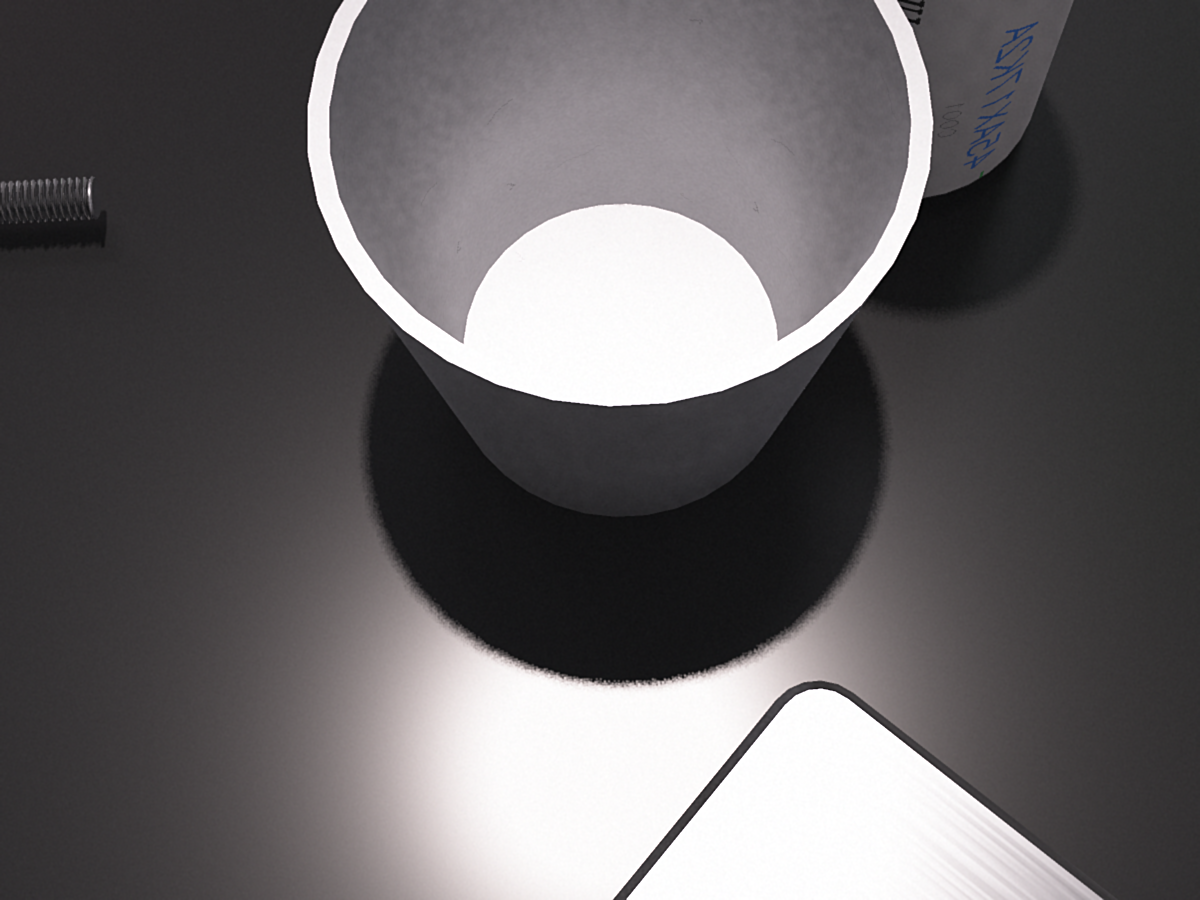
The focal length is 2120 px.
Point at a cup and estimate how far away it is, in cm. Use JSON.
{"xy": [620, 216], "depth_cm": 38.8}
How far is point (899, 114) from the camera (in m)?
0.306
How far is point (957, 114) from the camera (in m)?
0.359
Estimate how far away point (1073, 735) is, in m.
0.358
